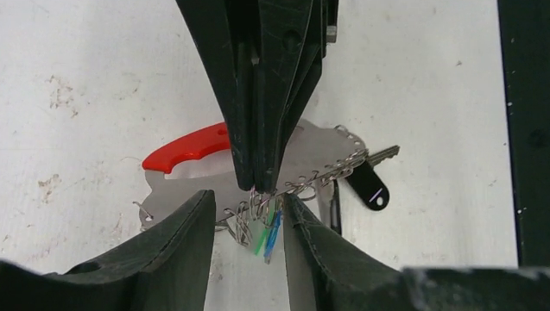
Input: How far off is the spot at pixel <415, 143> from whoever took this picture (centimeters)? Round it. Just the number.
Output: 30
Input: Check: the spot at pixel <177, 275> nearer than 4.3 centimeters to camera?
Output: no
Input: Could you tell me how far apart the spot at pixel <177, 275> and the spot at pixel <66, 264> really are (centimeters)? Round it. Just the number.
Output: 21
